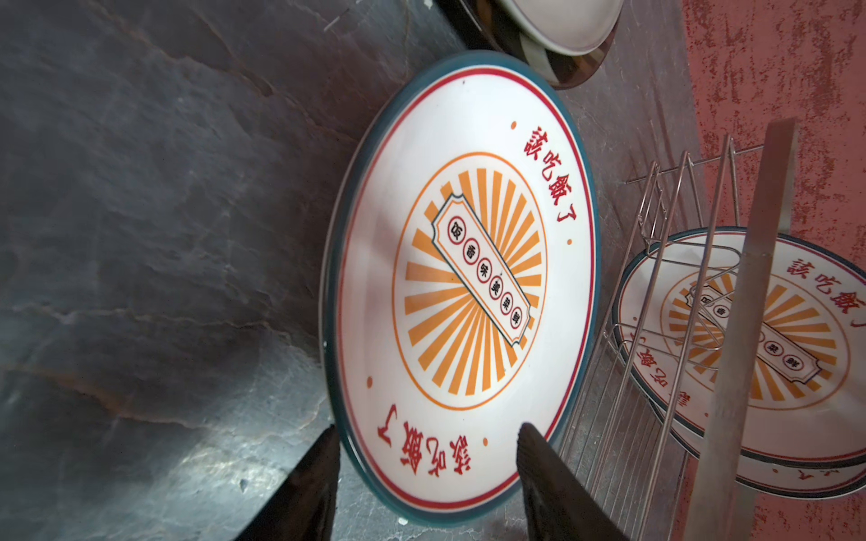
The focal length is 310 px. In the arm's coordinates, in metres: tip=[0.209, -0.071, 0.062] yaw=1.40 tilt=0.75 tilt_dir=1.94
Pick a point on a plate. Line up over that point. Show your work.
Plate: at (461, 263)
Going straight down, the gripper lands at: (380, 405)
Error right in the picture: about 0.055 m
Error up in the picture: about 0.046 m
Picture right, in the arm's axes = (cos(yaw), sin(yaw)) = (cos(1.40), sin(1.40)) = (0.170, 0.985)
Picture up, in the arm's axes = (-sin(yaw), cos(yaw)) = (-0.985, 0.170)
Move = error right * picture right + error up * picture up = 0.055 * (0.170, 0.985) + 0.046 * (-0.985, 0.170) = (-0.036, 0.062) m
New position = tip + move = (0.209, -0.071) + (-0.036, 0.062) = (0.173, -0.009) m
Distance to move = sqrt((-0.036)^2 + 0.062^2) = 0.072 m
Lined up before the move (within 0.02 m)? 0.072 >= 0.02, so no
